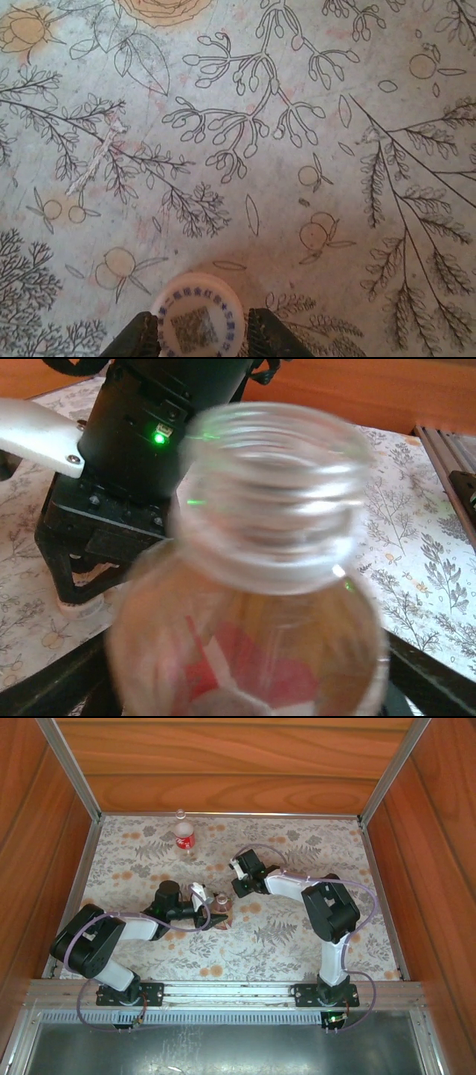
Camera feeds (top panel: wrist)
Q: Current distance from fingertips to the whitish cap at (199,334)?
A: 0.6 centimeters.
